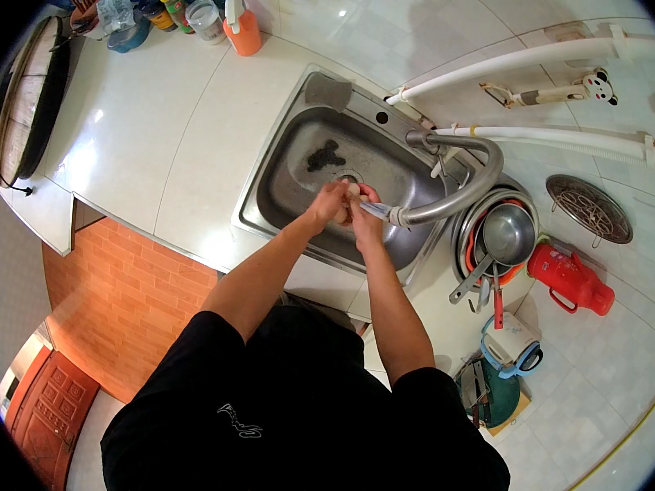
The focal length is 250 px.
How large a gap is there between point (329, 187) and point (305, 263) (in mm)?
326

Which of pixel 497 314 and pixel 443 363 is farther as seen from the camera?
pixel 443 363

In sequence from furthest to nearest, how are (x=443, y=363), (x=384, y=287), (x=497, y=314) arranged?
1. (x=443, y=363)
2. (x=497, y=314)
3. (x=384, y=287)

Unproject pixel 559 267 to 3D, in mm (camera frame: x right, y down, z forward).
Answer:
(837, 81, 622)

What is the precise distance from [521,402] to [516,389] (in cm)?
7.0

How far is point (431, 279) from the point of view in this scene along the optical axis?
2.411 ft

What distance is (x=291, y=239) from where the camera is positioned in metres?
0.426

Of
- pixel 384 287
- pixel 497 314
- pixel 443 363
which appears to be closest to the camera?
pixel 384 287

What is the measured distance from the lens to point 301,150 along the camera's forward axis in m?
0.732

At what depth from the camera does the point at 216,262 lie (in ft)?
2.018

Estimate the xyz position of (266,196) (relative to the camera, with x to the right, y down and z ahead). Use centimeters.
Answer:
(-18.7, -14.8, 74.7)

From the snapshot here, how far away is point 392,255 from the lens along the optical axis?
775 millimetres

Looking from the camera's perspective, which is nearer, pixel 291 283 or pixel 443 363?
pixel 291 283

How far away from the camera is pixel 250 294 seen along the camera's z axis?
13.56 inches

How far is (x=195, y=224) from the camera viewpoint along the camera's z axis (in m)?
0.578

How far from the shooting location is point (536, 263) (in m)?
0.743

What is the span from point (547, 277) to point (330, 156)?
91.6cm

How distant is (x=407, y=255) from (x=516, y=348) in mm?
578

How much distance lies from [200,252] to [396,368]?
53.3cm

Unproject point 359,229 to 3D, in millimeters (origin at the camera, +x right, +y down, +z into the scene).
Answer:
(64, -31, 499)

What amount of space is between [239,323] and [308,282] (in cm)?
39.5

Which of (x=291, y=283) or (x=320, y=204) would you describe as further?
(x=291, y=283)

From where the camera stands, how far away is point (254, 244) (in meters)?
0.623
